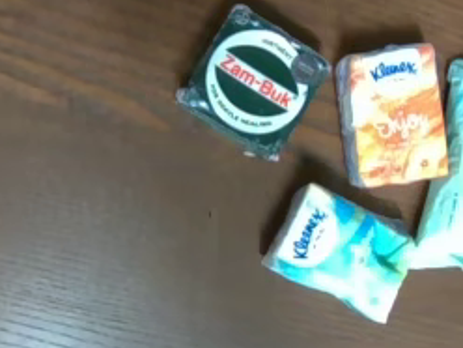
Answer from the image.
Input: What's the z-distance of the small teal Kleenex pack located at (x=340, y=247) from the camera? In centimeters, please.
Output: 32.2
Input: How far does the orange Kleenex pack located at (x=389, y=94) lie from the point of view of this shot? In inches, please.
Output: 12.9
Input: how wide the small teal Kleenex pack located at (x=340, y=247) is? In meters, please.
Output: 0.048
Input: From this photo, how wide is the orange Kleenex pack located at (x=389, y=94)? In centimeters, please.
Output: 5.4
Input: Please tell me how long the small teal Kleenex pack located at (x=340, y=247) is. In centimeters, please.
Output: 7.2
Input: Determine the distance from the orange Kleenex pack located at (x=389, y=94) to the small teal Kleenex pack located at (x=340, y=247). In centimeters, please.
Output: 8.7
